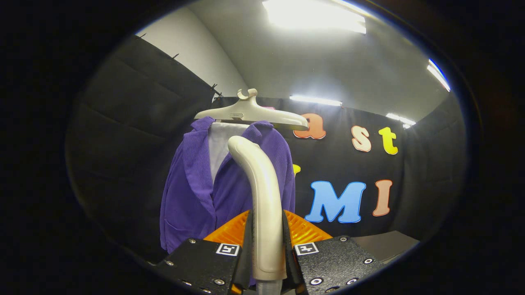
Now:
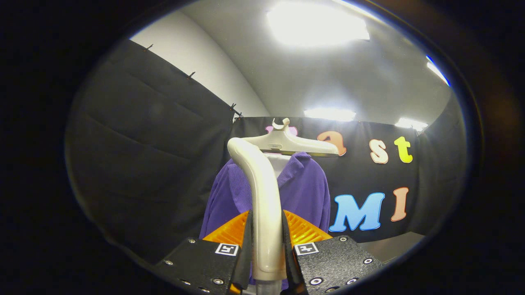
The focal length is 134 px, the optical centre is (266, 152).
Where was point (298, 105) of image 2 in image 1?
[282, 88]
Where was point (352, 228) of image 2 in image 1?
[330, 219]
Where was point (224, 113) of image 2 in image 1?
[203, 93]
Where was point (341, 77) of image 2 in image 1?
[331, 65]
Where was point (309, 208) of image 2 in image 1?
hidden
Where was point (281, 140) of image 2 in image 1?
[245, 110]
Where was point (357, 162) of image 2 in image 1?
[337, 147]
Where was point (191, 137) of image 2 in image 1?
[167, 116]
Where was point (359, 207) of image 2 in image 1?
[337, 196]
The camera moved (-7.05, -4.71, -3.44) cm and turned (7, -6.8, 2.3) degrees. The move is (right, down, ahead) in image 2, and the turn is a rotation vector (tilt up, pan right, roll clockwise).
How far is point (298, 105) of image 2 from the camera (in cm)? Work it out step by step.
In image 1: (282, 88)
Lens distortion: too large to triangulate
Depth: about 321.4 cm
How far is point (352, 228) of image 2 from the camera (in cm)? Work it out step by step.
In image 1: (330, 219)
Lens distortion: too large to triangulate
Depth: about 56.8 cm
